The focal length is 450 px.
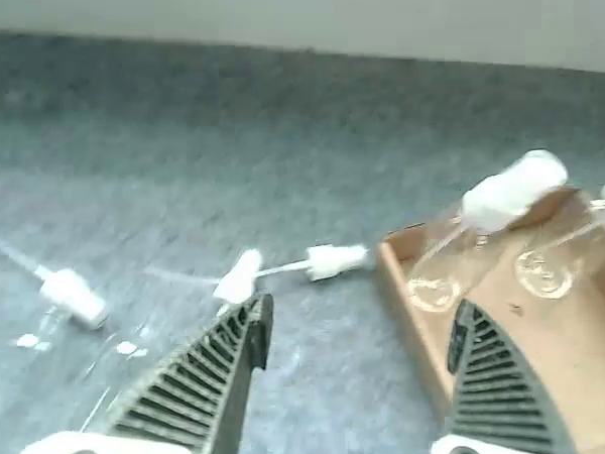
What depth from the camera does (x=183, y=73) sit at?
42.1 cm

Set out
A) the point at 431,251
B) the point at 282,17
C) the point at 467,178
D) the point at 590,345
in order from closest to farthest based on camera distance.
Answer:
the point at 431,251, the point at 590,345, the point at 467,178, the point at 282,17

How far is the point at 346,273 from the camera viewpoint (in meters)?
0.325

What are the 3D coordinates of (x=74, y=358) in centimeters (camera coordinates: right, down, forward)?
(-14.7, 8.5, 29.7)

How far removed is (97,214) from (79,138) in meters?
0.079

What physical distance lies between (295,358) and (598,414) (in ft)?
0.630

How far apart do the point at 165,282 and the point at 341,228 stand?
0.133 m

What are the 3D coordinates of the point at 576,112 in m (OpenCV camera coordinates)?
(0.244, -0.102, 0.401)

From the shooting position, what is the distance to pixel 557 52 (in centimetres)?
40.7

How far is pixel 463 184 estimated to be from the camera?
364 millimetres

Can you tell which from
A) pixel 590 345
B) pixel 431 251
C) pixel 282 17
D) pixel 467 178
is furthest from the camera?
pixel 282 17

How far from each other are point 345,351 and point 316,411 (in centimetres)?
4.1

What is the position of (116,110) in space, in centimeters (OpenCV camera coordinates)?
(-16.1, -10.1, 39.8)

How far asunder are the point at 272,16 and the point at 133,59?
0.137 m

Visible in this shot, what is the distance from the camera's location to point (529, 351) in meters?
0.299

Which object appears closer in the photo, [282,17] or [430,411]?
[430,411]

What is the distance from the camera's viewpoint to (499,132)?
38.9 centimetres

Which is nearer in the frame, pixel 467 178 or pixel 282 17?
pixel 467 178

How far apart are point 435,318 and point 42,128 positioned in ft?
1.148

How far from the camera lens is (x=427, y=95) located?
0.409m

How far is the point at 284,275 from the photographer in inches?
12.78

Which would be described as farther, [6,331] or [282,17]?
[282,17]

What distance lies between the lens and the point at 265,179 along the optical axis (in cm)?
36.5
